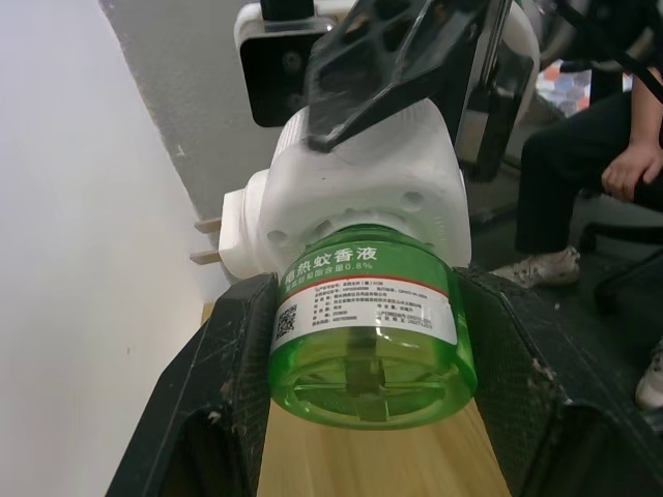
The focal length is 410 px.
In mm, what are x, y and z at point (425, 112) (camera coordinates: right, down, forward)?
(24, -35, 104)

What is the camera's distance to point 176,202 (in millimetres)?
549

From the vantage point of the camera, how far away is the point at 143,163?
0.47 meters

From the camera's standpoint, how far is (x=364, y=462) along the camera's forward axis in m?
0.29

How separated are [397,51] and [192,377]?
0.08 metres

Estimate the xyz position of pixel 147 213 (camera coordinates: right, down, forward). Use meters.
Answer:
(-0.195, -0.036, 0.438)

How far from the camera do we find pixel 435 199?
91 millimetres

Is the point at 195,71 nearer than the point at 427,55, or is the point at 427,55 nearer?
the point at 427,55

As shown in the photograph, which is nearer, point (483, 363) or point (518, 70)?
point (483, 363)

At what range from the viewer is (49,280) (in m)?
0.25

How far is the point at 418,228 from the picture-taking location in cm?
9.5

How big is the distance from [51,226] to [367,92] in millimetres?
263

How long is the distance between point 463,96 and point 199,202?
21.83 inches

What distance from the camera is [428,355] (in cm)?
7.0

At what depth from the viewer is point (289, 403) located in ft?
0.27

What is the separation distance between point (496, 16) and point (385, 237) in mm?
75

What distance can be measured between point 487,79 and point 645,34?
156mm

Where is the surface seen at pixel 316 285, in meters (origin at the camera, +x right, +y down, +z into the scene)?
(-0.003, 0.007, 0.078)

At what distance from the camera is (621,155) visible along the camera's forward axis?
968 millimetres

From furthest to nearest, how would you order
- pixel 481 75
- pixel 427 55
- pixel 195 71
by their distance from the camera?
1. pixel 195 71
2. pixel 481 75
3. pixel 427 55

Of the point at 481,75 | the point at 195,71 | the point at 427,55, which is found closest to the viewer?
the point at 427,55

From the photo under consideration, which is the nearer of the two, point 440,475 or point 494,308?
point 494,308

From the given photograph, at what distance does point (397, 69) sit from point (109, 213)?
1.102 feet
